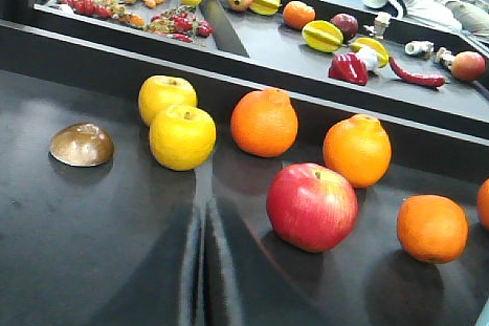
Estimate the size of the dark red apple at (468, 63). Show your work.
Physical size ≈ 7.5 cm
Edge pixels: (468, 51), (468, 81)
Size in the image = 81 − 51 = 30 px
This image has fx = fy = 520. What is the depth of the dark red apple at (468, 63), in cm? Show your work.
Depth = focal length × physical size / size in the image = 520 × 7.5 / 30 = 130.0 cm
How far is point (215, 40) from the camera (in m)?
1.168
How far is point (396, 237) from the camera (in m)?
0.636
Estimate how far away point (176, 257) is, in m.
0.089
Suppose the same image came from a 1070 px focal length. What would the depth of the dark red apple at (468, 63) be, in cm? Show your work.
Depth = focal length × physical size / size in the image = 1070 × 7.5 / 30 = 267.5 cm
